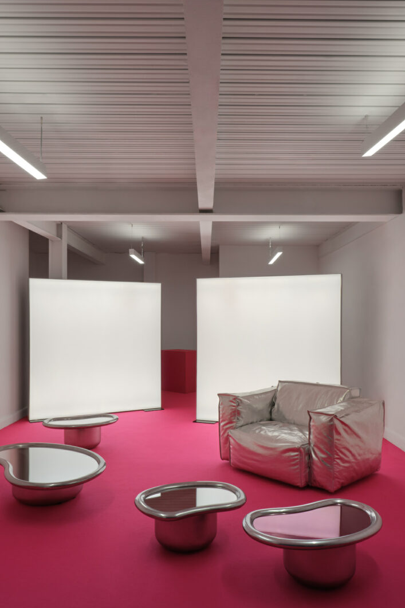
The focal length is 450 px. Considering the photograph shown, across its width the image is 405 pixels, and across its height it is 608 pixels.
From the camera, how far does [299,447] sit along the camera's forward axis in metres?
4.07

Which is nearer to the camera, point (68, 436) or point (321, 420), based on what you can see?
point (321, 420)

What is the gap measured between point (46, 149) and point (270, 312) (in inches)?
160

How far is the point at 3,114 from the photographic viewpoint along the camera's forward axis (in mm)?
3738

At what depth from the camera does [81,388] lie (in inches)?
287

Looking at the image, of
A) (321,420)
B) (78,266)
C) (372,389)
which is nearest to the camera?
(321,420)

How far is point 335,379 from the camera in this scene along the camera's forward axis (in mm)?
6590

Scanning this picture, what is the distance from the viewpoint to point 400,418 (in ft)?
18.5

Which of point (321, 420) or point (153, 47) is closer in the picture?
point (153, 47)

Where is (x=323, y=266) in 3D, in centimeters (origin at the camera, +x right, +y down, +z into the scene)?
(259, -79, 957)

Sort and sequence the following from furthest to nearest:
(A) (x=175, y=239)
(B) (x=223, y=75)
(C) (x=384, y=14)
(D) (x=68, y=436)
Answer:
(A) (x=175, y=239), (D) (x=68, y=436), (B) (x=223, y=75), (C) (x=384, y=14)

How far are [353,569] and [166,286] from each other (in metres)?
9.18

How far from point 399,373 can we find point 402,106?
3.71m

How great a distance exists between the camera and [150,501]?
9.74 feet

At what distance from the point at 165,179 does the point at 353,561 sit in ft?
14.2

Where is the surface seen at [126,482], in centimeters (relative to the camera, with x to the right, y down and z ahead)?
(-74, 173, 424)

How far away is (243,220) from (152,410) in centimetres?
373

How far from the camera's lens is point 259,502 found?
373 centimetres

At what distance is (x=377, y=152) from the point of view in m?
4.47

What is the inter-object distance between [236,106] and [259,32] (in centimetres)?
89

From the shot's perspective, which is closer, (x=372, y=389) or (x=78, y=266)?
(x=372, y=389)

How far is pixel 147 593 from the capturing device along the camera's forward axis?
2.48m

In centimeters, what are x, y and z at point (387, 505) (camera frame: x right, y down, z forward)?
(158, 172, 374)
